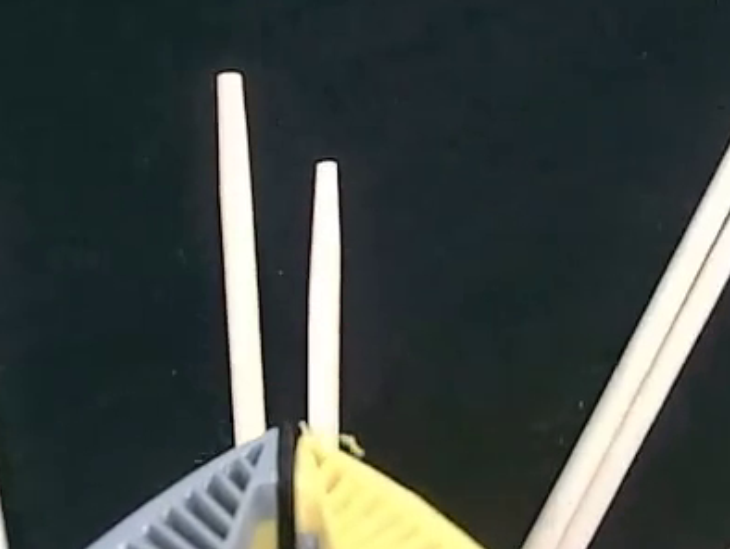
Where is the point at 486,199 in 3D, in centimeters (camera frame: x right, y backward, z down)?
(2.2, -15.8, -1.4)

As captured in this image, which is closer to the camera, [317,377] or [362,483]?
[362,483]

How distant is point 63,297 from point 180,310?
0.066 feet

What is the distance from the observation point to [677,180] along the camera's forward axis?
0.542 feet

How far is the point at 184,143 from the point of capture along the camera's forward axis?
148 millimetres

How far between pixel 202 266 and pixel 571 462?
7.8 cm

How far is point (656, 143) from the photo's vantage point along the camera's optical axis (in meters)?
0.165

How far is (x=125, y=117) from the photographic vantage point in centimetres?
14.6

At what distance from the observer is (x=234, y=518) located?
10.6 centimetres

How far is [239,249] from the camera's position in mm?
150

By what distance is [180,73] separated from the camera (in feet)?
0.486

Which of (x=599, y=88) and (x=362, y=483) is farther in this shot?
(x=599, y=88)

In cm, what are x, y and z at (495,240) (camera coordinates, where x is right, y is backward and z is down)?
(2.4, -15.8, -0.6)

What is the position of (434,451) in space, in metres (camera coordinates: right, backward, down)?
(0.013, -0.155, 0.033)

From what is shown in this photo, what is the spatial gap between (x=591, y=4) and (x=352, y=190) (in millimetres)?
56

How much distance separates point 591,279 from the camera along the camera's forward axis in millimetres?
162

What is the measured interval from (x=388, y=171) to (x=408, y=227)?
0.011 m

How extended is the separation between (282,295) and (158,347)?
2.4 cm

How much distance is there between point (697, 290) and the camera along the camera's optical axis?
0.541 ft

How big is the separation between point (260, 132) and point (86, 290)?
0.041m

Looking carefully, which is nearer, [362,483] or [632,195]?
[362,483]
